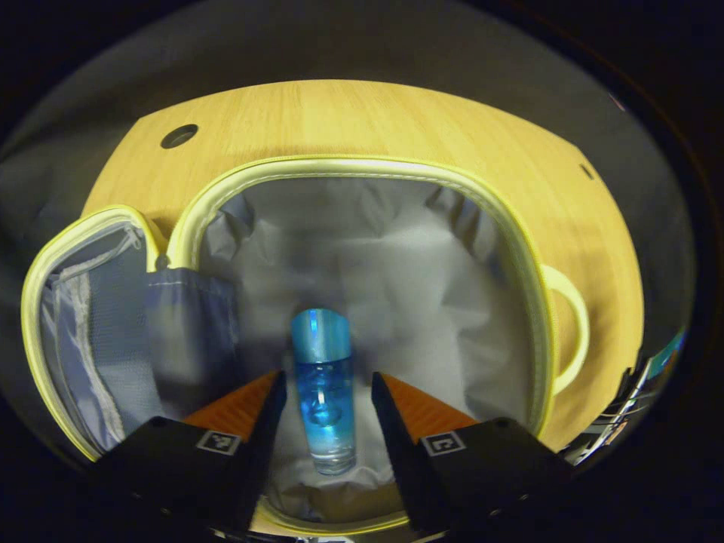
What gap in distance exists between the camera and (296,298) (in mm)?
168

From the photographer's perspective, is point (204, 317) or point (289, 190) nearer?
point (204, 317)

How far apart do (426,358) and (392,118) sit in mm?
349

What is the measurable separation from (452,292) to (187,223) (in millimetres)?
194

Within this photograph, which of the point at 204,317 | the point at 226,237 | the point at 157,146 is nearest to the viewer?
the point at 204,317

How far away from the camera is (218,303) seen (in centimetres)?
12.9

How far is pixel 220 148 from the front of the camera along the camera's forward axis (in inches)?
8.50

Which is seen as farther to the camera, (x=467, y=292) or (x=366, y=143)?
(x=366, y=143)

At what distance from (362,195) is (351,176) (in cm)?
1.8

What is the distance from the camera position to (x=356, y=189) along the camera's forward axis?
0.521 feet

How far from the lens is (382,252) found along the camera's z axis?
0.189 meters

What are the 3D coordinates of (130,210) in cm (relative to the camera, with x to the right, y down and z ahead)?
(-15.8, -5.2, 10.4)

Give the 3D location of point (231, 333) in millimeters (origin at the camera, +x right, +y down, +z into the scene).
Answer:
(-86, 48, 139)

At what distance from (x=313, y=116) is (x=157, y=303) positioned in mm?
308

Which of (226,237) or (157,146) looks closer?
(226,237)

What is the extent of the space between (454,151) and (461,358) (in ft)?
0.953

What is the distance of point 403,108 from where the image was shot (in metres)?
0.299

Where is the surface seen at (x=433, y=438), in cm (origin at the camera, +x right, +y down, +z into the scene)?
(2.9, 6.8, 6.6)

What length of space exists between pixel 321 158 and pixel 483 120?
0.407 m

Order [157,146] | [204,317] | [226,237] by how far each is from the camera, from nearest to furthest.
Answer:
[204,317] → [226,237] → [157,146]

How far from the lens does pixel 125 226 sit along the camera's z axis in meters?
0.110

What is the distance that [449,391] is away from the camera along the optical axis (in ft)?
0.531

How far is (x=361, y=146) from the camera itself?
25.7cm
